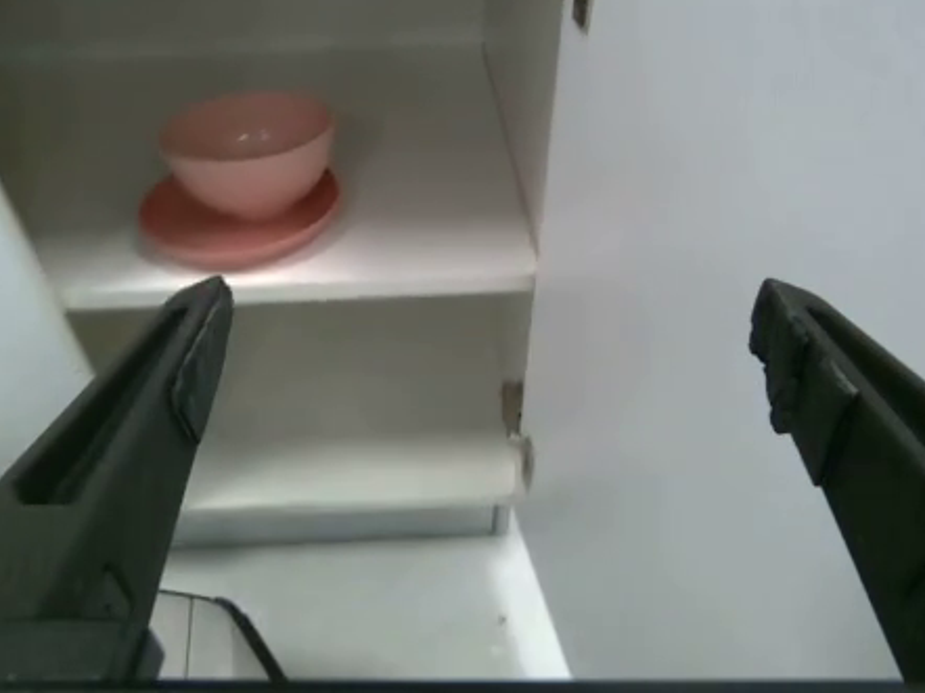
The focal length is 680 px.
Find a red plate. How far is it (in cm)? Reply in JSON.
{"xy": [212, 241], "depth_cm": 52.1}
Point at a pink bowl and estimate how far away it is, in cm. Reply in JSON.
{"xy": [235, 130], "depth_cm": 58.8}
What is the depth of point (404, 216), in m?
0.555
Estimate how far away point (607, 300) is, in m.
0.391
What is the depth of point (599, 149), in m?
0.366
